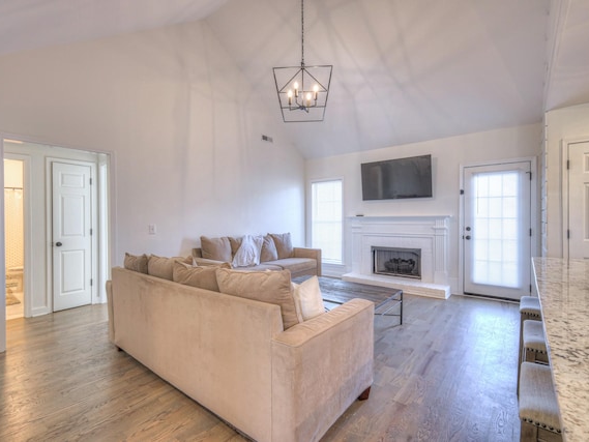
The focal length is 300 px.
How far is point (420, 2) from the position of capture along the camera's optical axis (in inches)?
134

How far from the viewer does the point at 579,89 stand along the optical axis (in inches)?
120

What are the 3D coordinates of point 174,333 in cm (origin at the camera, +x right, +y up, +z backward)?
(-84, -79, -207)

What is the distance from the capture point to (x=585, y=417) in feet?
1.73

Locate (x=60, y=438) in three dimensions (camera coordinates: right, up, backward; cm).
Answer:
(-134, -125, -168)

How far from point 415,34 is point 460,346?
11.7ft

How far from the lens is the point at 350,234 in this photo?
6.08 meters

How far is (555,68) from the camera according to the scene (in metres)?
2.73

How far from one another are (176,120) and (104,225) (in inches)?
75.3

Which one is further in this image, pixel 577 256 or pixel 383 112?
pixel 383 112

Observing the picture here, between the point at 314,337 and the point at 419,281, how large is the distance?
4139 millimetres

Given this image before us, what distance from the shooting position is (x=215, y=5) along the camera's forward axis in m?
4.14

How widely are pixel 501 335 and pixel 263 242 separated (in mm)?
3510

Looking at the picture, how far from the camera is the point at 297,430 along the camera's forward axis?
1477 millimetres

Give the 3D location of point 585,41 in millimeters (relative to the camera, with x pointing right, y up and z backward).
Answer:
(2144, 1322, -2286)

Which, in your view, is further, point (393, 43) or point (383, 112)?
point (383, 112)

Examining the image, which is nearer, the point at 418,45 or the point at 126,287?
the point at 126,287

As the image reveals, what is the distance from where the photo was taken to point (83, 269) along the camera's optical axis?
13.9ft

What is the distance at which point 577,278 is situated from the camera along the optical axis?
1627 mm

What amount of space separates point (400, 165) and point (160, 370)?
4743 mm

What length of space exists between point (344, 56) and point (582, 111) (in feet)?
9.38

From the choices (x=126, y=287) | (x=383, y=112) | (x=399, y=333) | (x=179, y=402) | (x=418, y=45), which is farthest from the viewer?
(x=383, y=112)

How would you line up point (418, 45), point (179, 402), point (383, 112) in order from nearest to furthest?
point (179, 402)
point (418, 45)
point (383, 112)
